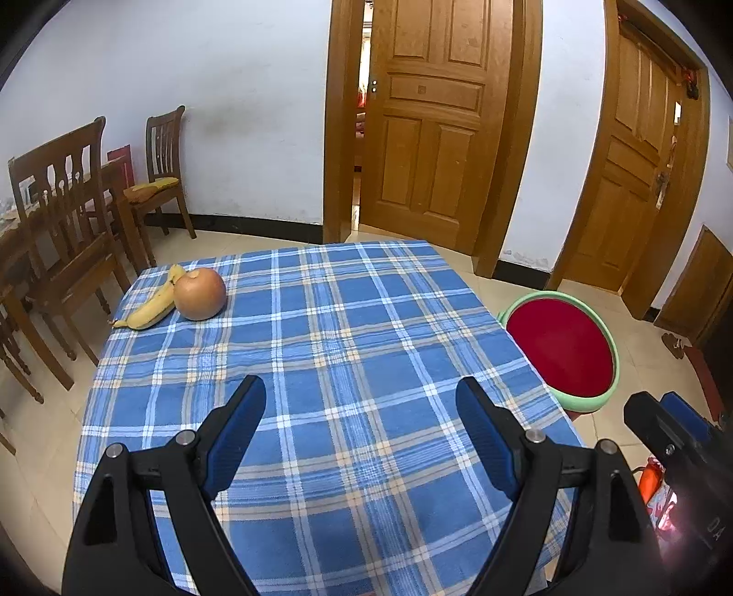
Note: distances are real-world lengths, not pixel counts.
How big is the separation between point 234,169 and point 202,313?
4.848 feet

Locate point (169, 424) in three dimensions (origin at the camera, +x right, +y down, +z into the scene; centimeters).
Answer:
(-19.4, 12.2, 21.4)

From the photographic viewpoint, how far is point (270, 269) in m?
0.430

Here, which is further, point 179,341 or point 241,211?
point 241,211

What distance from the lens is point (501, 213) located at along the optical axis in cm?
122.4

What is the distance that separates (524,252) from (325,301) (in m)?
1.342

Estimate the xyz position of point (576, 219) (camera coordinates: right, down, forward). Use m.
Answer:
(1.102, -0.434, 1.103)

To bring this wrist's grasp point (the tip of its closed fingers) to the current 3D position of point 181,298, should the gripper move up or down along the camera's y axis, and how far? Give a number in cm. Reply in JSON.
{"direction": "up", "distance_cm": 4.1}

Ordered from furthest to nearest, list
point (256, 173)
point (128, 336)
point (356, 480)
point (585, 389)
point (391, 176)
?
point (391, 176) > point (256, 173) > point (585, 389) > point (128, 336) > point (356, 480)

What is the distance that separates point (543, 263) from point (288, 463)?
1.583 meters

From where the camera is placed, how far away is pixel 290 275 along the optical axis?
42.0cm

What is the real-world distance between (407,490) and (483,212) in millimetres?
1556

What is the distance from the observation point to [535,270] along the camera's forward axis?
1.355 meters

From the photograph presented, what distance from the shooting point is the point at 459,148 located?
1301mm

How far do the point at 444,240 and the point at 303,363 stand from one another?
1.537 meters

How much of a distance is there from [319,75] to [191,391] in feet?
4.579

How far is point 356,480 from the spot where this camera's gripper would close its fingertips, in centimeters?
13.5

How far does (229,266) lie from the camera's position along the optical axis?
43.0 centimetres

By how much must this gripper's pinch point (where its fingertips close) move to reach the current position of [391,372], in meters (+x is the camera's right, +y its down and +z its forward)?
(0.030, 0.039, 0.165)

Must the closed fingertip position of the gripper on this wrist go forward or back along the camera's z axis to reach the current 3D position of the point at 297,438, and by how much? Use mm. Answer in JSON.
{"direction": "forward", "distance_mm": 98}

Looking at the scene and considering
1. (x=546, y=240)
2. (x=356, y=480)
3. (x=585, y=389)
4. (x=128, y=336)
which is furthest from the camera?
(x=546, y=240)

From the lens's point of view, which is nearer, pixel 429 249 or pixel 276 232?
pixel 429 249

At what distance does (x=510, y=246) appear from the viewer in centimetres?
132.9

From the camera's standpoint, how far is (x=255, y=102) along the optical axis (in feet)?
3.728

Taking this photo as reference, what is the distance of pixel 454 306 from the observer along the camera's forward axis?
0.391 m

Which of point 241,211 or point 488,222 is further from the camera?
point 241,211

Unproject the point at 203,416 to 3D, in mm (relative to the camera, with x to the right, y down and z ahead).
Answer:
(-158, 112, 230)
